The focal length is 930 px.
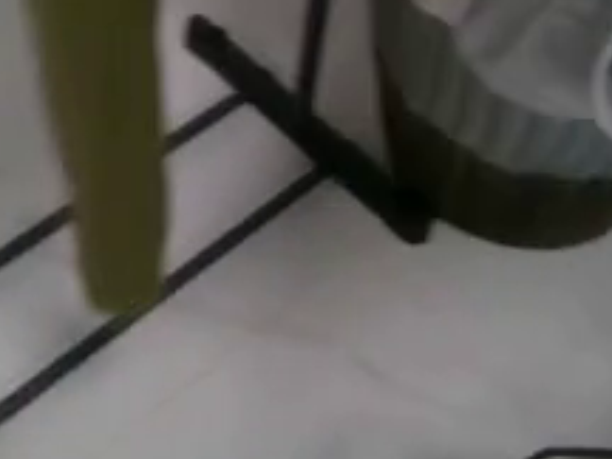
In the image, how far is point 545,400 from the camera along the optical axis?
991 mm

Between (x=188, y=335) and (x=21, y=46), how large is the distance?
454mm

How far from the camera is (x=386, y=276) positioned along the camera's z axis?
104.0 centimetres

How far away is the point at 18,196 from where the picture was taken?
103.7cm

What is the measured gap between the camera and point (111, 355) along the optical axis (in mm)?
957

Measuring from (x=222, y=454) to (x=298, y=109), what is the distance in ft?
1.310

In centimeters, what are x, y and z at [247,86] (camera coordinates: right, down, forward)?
(-7.3, -17.7, 112.1)

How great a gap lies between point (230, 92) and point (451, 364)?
0.420 m

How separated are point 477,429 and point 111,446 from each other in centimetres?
36.2

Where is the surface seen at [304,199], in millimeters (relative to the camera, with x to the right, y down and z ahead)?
(-4, -37, 1074)

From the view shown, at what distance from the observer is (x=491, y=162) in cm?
93.5

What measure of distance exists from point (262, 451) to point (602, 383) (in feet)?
1.196

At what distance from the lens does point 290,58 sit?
46.28 inches

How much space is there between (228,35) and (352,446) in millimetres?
526

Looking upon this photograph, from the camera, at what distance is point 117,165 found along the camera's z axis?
1.652 ft

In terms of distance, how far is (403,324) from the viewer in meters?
1.013

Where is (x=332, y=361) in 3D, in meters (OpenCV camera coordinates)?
(0.025, 0.133, 0.982)

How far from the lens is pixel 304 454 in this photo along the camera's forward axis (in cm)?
93.1
